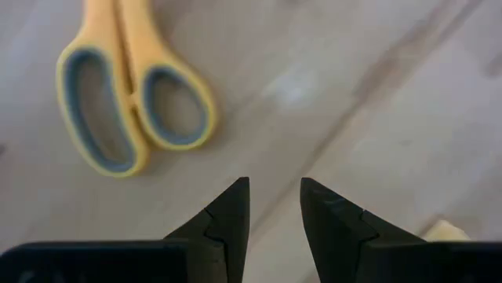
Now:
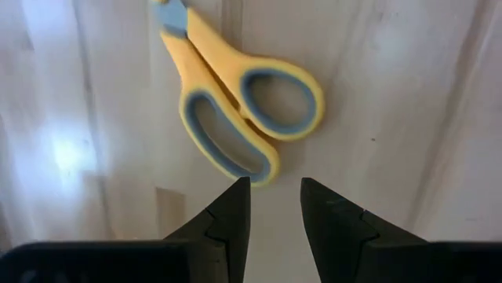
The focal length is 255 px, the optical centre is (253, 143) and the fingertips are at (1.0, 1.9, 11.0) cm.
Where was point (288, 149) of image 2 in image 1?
[159, 155]
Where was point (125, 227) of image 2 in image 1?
out of view
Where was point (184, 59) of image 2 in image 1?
[99, 11]
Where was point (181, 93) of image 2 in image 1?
[74, 41]
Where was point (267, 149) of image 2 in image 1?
[142, 146]
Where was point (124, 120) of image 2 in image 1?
out of view
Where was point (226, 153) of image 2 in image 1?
[92, 131]
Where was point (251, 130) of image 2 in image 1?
[133, 120]
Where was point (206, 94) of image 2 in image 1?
[104, 61]
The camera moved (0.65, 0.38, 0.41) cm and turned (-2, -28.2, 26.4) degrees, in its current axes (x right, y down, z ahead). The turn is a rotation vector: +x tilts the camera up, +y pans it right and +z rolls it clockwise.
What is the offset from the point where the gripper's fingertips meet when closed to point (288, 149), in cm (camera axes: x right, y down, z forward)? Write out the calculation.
In image 1: (159, 155)
Lens distortion: small
With the camera's turn undone = (159, 155) rotated by (2, 28.2, -26.4) degrees = (297, 156)
Disparity in x = 297 - 288 = 9 px, too small to triangulate
Depth by eye: about 14.4 cm
Right of the camera = (x - centre x) * depth / focal length = (288 - 253) * 14.4 / 255 = 2.0 cm
Down from the camera = (y - centre y) * depth / focal length = (149 - 143) * 14.4 / 255 = 0.3 cm
From the fingertips = (right, down, depth) - fingertips = (2.0, 0.3, 14.4) - (1.0, 1.9, 11.0) = (1.0, -1.6, 3.4) cm
If I closed now, would that point be between the fingertips? no
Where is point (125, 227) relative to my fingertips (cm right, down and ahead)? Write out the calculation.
In image 1: out of view, so can't triangulate
Depth by eye: about 19.2 cm
Right of the camera = (x - centre x) * depth / focal length = (125 - 253) * 19.2 / 255 = -9.6 cm
Down from the camera = (y - centre y) * depth / focal length = (227 - 143) * 19.2 / 255 = 6.3 cm
From the fingertips = (right, down, depth) - fingertips = (-9.6, 6.3, 19.2) - (1.0, 1.9, 11.0) = (-10.6, 4.4, 8.2) cm
If I closed now, would that point be between the fingertips? no
